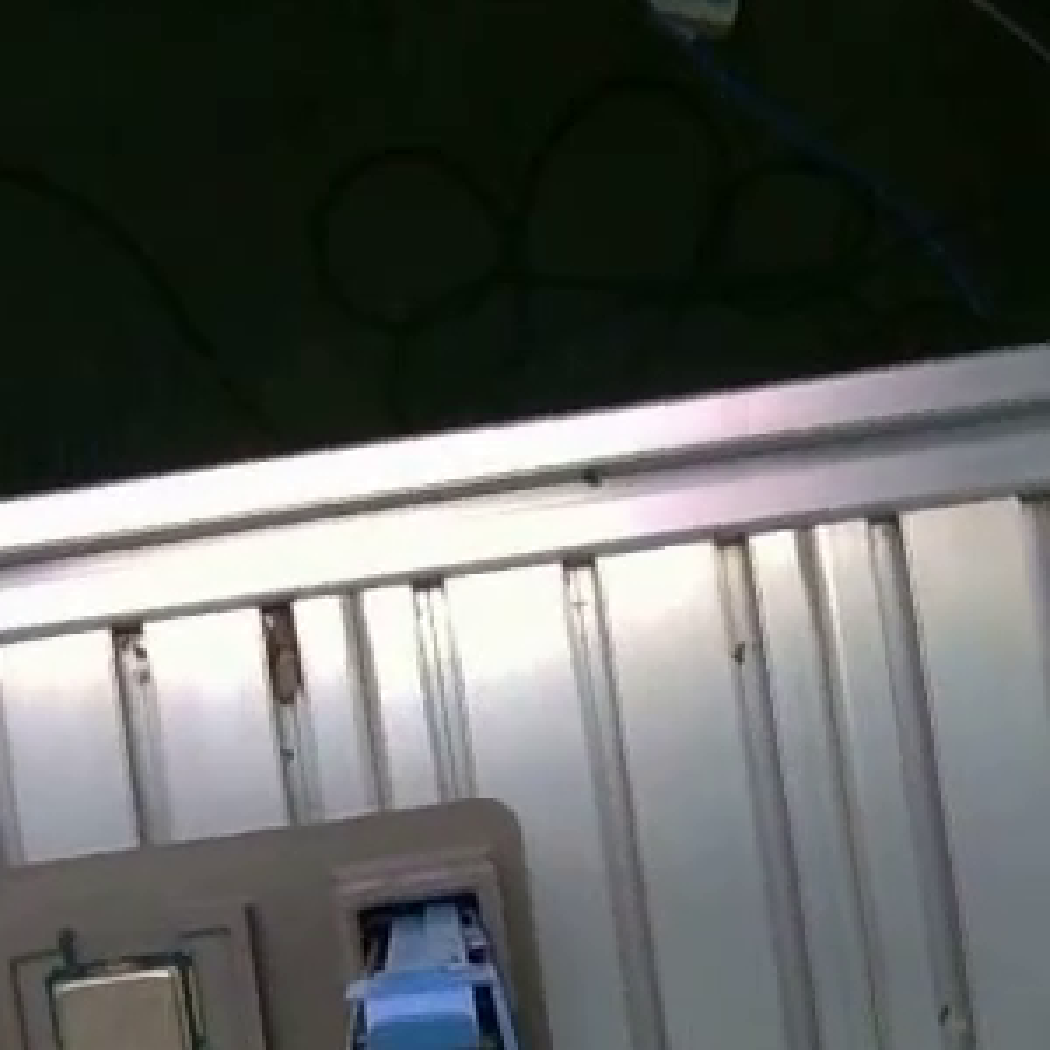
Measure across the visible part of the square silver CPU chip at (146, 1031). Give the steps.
Actual span ≈ 3.3 cm
Edges: (61, 1042), (193, 1026)
Apparent span = √((193 - 61)² + (1042 - 1026)²) = 133 px
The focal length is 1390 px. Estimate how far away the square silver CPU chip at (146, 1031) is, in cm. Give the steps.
Distance = focal length × actual span / apparent span = 1390 × 3.3 / 133 = 34.5 cm
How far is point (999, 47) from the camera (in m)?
1.194
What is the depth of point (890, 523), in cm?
36.4
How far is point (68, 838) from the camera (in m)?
0.365
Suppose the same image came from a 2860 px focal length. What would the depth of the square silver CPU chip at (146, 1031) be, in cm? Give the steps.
Distance = focal length × actual span / apparent span = 2860 × 3.3 / 133 = 71.0 cm
